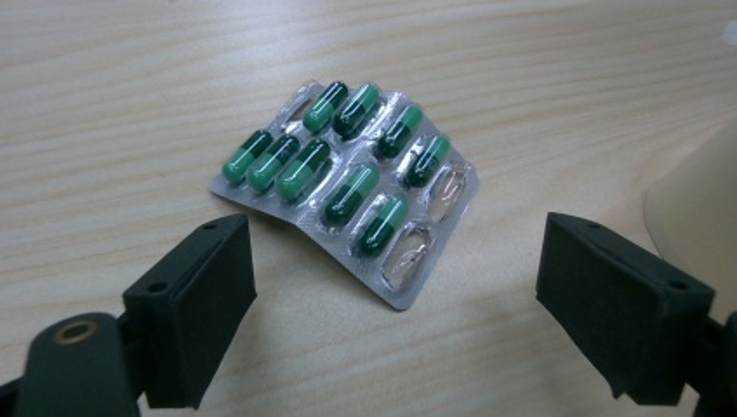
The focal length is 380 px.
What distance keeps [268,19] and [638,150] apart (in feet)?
0.541

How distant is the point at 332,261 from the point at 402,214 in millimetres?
26

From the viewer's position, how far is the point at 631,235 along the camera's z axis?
0.424ft

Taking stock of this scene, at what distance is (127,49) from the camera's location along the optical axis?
152 millimetres

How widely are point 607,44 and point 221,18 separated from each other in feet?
0.592

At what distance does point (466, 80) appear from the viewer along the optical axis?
15.9 centimetres

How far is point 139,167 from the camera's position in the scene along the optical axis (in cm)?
12.6

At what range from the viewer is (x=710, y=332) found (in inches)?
2.42

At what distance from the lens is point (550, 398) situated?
0.102 meters

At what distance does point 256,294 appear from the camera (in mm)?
109

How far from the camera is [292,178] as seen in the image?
0.111m

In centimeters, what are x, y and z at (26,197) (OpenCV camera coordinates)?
(-10.7, -0.4, 11.7)

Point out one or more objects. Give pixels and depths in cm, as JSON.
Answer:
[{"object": "cream bin", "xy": [694, 200], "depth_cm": 11.4}]

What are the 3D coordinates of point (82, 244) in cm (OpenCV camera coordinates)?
(-8.6, 1.1, 11.2)

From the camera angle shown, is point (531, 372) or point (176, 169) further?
point (176, 169)

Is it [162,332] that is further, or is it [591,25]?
[591,25]

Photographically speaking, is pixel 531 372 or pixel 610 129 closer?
pixel 531 372
